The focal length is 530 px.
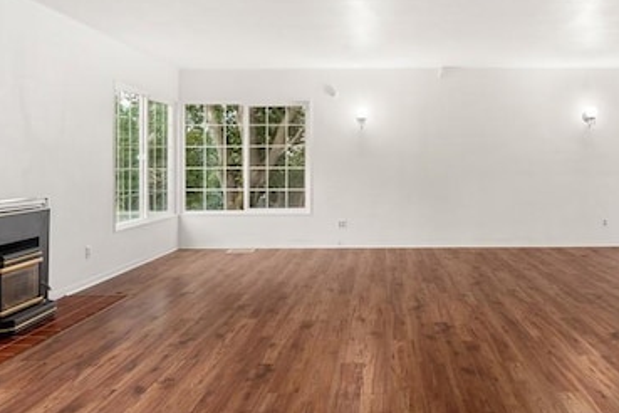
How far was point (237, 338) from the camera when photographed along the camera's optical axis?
13.3 ft

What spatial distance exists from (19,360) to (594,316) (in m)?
4.18

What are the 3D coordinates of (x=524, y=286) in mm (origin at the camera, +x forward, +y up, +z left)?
(5263, -828, -2223)

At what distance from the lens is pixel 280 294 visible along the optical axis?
535cm

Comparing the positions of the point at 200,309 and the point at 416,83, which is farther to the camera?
the point at 416,83

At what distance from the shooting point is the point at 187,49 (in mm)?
6659

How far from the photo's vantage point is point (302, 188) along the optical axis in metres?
8.10

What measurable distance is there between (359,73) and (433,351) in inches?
204

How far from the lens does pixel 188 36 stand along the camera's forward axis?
5924 mm

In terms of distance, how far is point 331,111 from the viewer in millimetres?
7879

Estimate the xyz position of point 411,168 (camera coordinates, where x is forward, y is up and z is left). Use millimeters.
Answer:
(7754, 566, -1547)

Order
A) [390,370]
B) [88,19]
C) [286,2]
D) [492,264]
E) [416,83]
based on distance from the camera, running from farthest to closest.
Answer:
[416,83] → [492,264] → [88,19] → [286,2] → [390,370]

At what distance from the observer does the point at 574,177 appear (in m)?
7.44

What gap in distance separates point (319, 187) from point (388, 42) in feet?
8.84

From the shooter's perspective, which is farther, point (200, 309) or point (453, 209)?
point (453, 209)

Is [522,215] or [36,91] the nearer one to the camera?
[36,91]

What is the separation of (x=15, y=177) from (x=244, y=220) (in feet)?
12.1

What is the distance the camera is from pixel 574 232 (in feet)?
24.5

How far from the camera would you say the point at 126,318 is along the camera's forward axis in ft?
15.5

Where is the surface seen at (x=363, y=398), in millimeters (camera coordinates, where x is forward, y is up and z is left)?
(2910, -1020, -303)

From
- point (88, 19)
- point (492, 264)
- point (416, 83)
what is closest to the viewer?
point (88, 19)

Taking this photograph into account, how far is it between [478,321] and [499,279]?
1632 millimetres

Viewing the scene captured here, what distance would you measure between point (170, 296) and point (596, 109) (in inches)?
249
